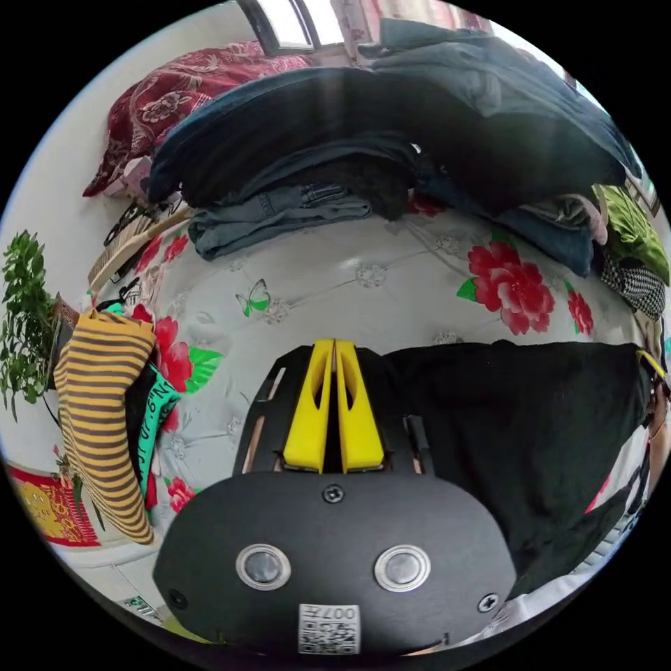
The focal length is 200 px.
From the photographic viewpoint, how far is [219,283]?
0.31m

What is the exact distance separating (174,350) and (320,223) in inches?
13.88

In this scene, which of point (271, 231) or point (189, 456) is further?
point (271, 231)

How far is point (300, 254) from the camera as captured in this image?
0.983ft

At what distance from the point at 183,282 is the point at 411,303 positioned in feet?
1.46

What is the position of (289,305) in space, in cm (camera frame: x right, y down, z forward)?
(-7.3, -5.2, 27.5)

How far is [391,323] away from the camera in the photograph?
249 mm

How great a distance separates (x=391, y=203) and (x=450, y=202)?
0.10 m

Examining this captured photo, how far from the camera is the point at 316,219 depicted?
11.96 inches

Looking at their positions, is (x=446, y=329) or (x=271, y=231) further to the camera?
(x=271, y=231)

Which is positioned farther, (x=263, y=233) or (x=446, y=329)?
(x=263, y=233)

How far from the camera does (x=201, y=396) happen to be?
25.2 cm

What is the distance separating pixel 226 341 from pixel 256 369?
73mm

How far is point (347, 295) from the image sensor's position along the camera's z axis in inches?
10.55

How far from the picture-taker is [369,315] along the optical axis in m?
0.26

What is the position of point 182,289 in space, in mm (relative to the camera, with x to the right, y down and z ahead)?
(-330, -106, 322)

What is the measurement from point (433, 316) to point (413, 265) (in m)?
0.09

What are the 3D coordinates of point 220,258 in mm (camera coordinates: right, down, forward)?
(-238, -162, 327)

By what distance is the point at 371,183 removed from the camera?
0.835 feet

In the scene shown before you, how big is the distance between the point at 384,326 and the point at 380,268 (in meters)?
0.09

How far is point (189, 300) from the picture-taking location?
1.013ft
